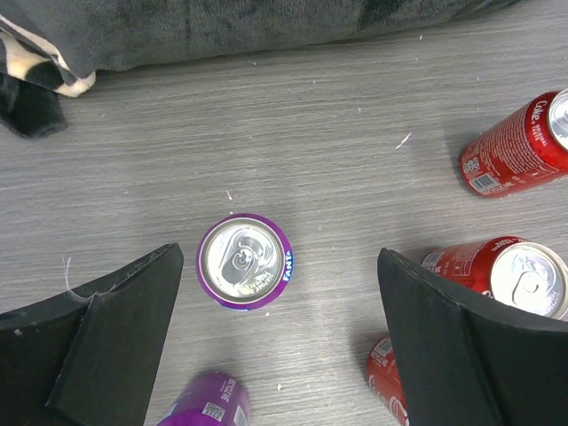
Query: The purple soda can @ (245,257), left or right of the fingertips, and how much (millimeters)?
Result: 22 millimeters left.
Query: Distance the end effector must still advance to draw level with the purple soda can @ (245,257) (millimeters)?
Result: 35 millimeters.
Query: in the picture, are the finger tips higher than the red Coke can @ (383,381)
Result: Yes.
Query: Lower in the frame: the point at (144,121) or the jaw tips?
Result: The jaw tips.
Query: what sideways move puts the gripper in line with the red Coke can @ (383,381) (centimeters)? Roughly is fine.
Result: 8 centimeters right.
